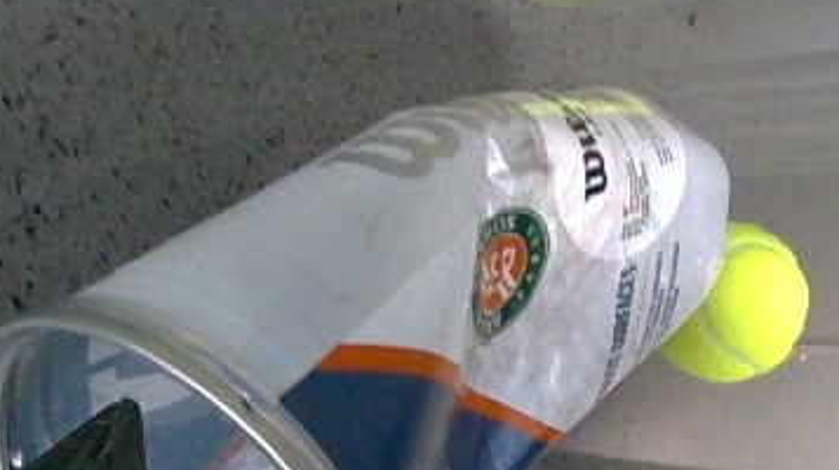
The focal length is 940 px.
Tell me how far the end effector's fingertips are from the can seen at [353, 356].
It measures 29 millimeters.
